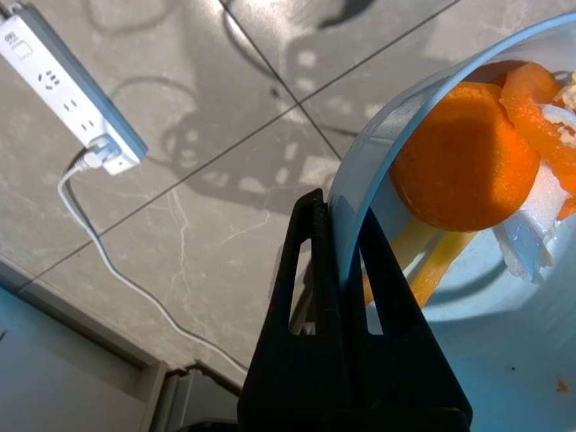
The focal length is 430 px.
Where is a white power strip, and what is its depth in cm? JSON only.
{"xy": [25, 40], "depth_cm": 47.5}
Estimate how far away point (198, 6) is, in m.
0.473
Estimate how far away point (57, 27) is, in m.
0.494
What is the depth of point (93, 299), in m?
0.835
